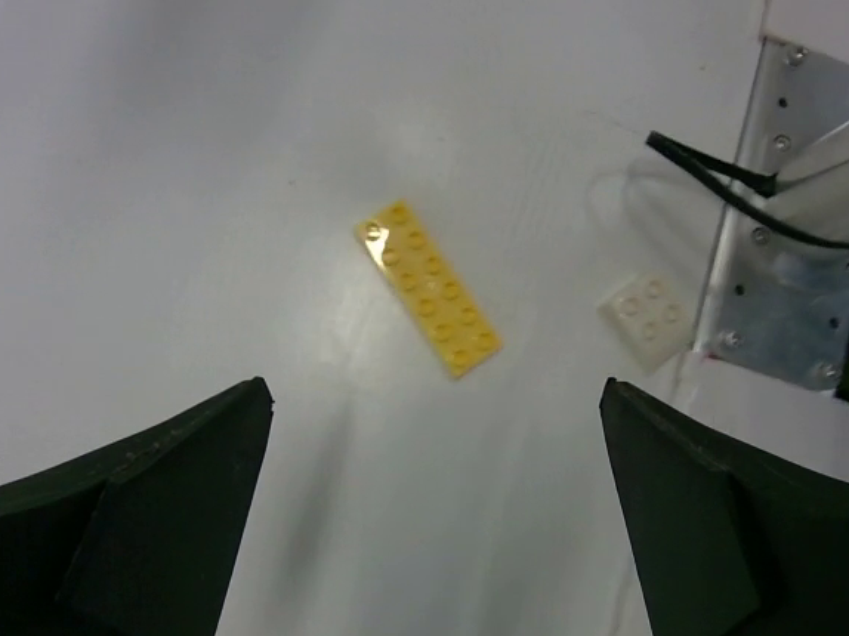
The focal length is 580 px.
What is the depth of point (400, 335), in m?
0.307
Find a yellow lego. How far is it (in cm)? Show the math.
Pixel: (403, 249)
Endpoints: (378, 213), (480, 362)
Apparent span = √((480 - 378)² + (362 - 213)²) = 181 px
True span ≈ 9.7 cm
Depth = focal length × true span / apparent span = 580 × 9.7 / 181 = 31.1 cm
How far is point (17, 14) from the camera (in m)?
0.303
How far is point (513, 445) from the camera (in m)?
0.307
